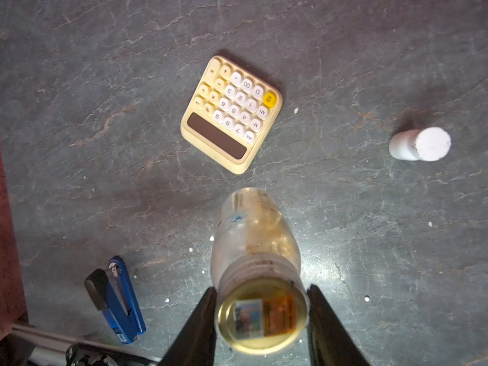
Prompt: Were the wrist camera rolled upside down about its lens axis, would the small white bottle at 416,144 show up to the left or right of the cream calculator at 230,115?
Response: left

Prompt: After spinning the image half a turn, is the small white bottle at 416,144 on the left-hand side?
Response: yes

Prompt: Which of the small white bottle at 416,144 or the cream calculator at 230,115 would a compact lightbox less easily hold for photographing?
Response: the cream calculator

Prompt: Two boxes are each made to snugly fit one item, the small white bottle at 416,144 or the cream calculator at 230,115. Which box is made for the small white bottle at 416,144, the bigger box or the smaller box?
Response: the smaller box

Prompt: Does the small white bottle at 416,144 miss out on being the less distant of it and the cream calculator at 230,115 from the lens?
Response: no

